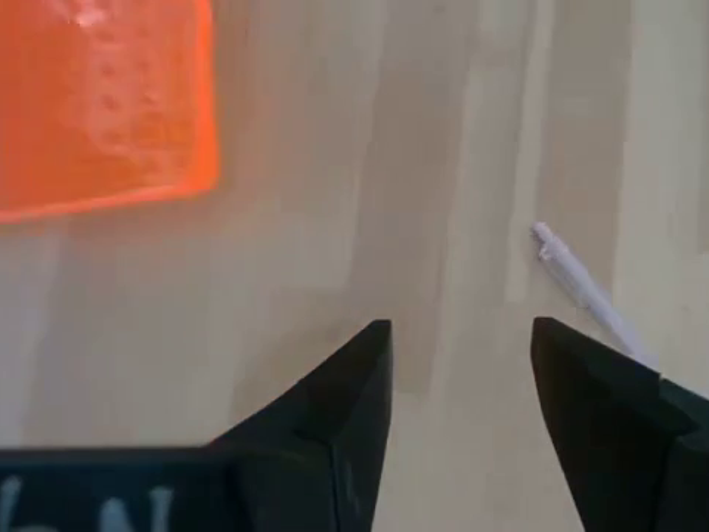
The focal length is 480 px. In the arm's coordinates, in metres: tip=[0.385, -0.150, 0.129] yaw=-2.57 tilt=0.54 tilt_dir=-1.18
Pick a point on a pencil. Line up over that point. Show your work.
Pencil: pixel (585, 290)
Spot straight below the gripper: (409, 351)
Gap right in the image ≈ 0.093 m
Gap up in the image ≈ 0.032 m
Image right, in the arm's axes = (cos(yaw), sin(yaw)) = (cos(-2.57), sin(-2.57)) = (-0.841, -0.541)
Image up, in the arm's axes = (-sin(yaw), cos(yaw)) = (0.541, -0.841)
Move = gap right · image right + gap up · image up = 0.093 · (-0.841, -0.541) + 0.032 · (0.541, -0.841) = (-0.061, -0.077) m
New position = tip + move = (0.385, -0.150) + (-0.061, -0.077) = (0.324, -0.227) m
Distance to move = √((-0.061)² + (-0.077)²) = 0.098 m
Lined up before moving (within 0.02 m)? 0.098 ≥ 0.02, so no
